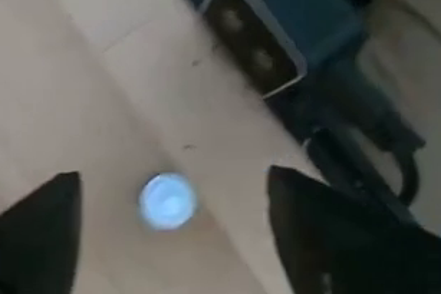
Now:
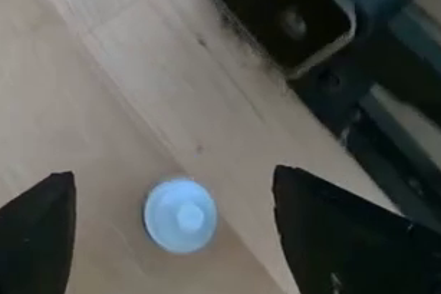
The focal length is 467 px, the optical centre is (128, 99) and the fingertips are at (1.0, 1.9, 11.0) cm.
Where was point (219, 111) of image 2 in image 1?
[207, 118]
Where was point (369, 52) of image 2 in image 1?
[320, 87]
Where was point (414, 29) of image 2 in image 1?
[354, 74]
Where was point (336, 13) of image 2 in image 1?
[289, 63]
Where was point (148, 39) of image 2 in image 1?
[153, 57]
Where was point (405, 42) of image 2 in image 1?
[347, 82]
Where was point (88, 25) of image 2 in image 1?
[105, 43]
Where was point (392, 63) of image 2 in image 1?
[338, 97]
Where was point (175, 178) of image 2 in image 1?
[169, 168]
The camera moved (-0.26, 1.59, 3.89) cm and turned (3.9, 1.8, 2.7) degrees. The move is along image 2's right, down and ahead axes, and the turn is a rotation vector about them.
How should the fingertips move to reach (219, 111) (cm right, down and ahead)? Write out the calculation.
Same point in image 1: (207, 118)
Lens distortion: small
Without the rotation = (207, 118) rotated by (-3.9, -1.8, -2.7) degrees = (194, 146)
Disparity in y = 146 - 111 = 35 px
Pixels from centre = 146 - 99 = 47 px
Depth = (focal length × move down - pixels from centre × move ahead) / disparity = (467 × 1.59 - 47 × 3.89) / 35 = (742.53 - 182.83) / 35 = 559.7 / 35 = 16.0 cm
Right of the camera = (x - centre x) × depth / focal length = (219 - 128) × 16.0 / 467 = 3.1 cm
Down from the camera = (y - centre y) × depth / focal length = (111 - 99) × 16.0 / 467 = 0.4 cm
From the fingertips = (right, down, depth) - fingertips = (3.1, 0.4, 16.0) - (1.0, 1.9, 11.0) = (2.1, -1.5, 5.0) cm
Would the fingertips close on that exact spot? no
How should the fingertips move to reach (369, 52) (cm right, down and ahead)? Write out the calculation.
Same point in image 1: (320, 87)
Lens distortion: small
Without the rotation = (320, 87) rotated by (-3.9, -1.8, -2.7) degrees = (303, 110)
Disparity in x = 303 - 369 = -66 px
Pixels from centre = 303 - 128 = 175 px
Depth = (focal length × move right - pixels from centre × move ahead) / disparity = (467 × (-0.26) - 175 × 3.89) / (-66) = (-121.42 - 680.75) / (-66) = -802.17 / (-66) = 12.2 cm
Right of the camera = (x - centre x) × depth / focal length = (369 - 128) × 12.2 / 467 = 6.3 cm
Down from the camera = (y - centre y) × depth / focal length = (52 - 99) × 12.2 / 467 = -1.2 cm
From the fingertips = (right, down, depth) - fingertips = (6.3, -1.2, 12.2) - (1.0, 1.9, 11.0) = (5.3, -3.1, 1.2) cm
Would the fingertips close on that exact spot? no
